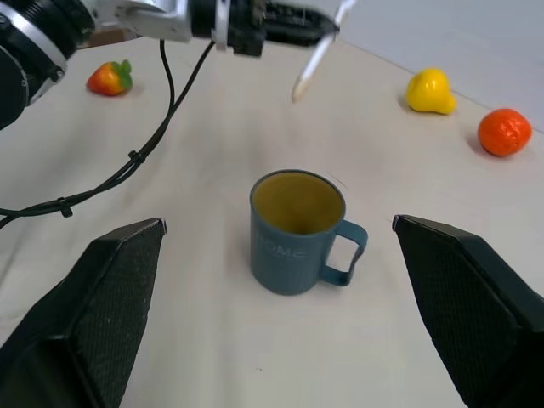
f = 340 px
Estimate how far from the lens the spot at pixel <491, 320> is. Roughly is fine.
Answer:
About 6cm
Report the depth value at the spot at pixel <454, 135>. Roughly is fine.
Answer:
About 55cm
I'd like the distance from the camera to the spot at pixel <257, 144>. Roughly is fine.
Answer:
About 48cm
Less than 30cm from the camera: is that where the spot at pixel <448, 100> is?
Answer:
No
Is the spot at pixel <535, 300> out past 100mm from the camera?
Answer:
No
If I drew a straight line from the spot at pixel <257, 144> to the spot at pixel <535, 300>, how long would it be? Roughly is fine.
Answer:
About 44cm
